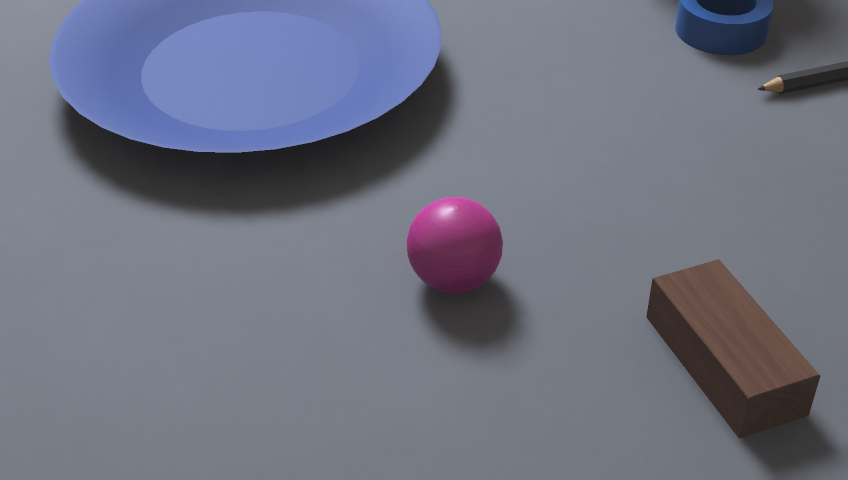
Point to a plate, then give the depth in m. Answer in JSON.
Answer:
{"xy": [241, 67], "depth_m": 0.654}

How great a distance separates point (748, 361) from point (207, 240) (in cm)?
23.7

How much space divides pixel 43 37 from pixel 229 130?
14.5cm

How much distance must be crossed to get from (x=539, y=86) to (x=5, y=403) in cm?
30.8

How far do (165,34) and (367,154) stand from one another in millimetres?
151

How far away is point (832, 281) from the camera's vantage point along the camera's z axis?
1.755ft

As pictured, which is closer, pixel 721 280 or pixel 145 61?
pixel 721 280

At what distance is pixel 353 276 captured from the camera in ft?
1.76

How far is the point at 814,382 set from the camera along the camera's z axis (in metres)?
0.47

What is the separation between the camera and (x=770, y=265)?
1.781ft

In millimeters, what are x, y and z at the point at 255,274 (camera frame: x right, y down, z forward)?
(-72, 15, 539)

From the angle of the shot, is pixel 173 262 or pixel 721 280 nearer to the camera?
pixel 721 280

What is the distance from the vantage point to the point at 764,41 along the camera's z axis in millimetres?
677

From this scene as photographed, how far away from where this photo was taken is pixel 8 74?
65.7 centimetres

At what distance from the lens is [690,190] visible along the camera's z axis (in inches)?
22.92

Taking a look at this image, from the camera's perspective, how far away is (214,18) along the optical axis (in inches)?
27.20

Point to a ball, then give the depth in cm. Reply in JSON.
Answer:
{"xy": [454, 245], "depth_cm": 50.3}

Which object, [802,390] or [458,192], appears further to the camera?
[458,192]

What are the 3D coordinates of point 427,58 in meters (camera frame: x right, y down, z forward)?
(0.002, -0.090, 0.628)
